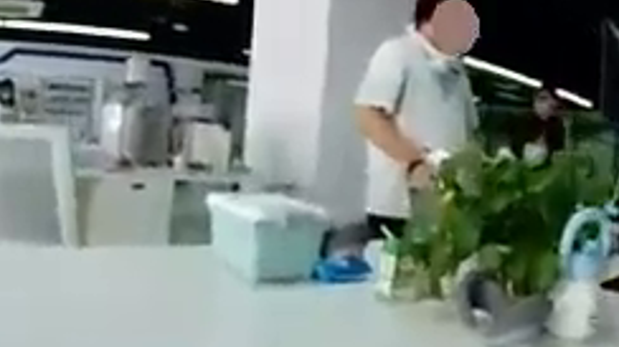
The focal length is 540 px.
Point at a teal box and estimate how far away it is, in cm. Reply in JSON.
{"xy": [267, 234], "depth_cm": 95.8}
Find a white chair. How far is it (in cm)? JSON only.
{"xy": [1, 181], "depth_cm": 120.7}
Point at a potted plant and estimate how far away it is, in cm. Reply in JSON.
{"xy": [495, 214], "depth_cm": 77.2}
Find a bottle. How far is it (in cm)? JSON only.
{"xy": [577, 302], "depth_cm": 69.2}
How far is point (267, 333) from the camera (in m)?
0.718
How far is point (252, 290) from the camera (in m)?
0.921
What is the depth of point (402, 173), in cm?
172.6
